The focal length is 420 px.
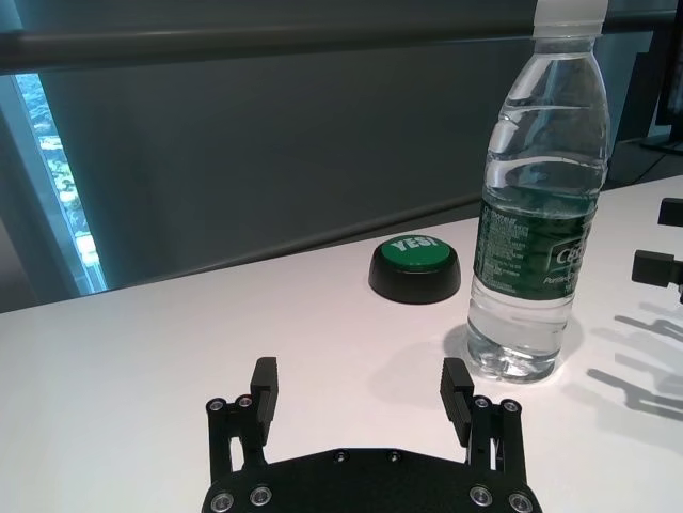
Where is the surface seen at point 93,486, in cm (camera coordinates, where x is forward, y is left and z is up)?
(22.3, 13.1, -12.4)

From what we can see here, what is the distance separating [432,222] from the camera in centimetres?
92.1

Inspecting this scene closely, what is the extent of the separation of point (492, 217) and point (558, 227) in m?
0.035

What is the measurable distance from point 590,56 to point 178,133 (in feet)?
1.884

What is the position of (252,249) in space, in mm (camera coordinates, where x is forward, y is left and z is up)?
(759, 155, 11)

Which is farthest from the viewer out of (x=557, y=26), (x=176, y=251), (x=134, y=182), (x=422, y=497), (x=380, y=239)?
(x=176, y=251)

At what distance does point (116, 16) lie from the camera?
589 millimetres

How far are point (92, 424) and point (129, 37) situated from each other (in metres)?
0.440

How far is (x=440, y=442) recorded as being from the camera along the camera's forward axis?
235mm

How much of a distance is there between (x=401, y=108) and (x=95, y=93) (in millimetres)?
495

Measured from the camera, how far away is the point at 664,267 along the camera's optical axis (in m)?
0.223

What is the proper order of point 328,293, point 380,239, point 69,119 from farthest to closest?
point 69,119 → point 380,239 → point 328,293

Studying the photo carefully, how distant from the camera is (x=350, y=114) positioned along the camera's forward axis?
0.727 metres

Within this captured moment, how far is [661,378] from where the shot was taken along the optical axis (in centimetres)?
26.9

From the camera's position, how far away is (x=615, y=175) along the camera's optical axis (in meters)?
1.052

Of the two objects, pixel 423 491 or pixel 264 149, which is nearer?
pixel 423 491

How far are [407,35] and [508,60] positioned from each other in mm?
277

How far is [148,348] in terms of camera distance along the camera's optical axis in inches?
12.82

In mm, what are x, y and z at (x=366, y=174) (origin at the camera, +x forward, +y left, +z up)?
(794, -54, 154)

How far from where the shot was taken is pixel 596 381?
0.270 metres

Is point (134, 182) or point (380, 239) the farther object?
point (134, 182)

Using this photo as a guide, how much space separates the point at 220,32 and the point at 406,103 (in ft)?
1.172

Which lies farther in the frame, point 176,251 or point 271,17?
point 176,251
